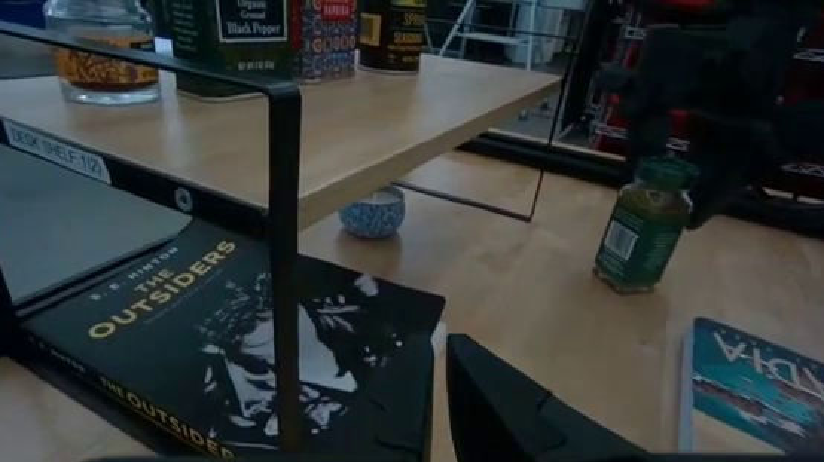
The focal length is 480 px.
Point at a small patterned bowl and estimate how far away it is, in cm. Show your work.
Location: (371, 217)
Edge pixels: (347, 231), (403, 203)
Apparent size = √((403 - 347)² + (231 - 203)²) = 63 px
Physical size ≈ 5.9 cm
Distance from the camera = focal length × physical size / apparent size = 480 × 5.9 / 63 = 45.0 cm
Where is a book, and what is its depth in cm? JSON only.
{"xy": [771, 401], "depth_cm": 28.6}
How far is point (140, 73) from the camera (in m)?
0.21
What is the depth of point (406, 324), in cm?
28.1
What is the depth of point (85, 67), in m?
0.20
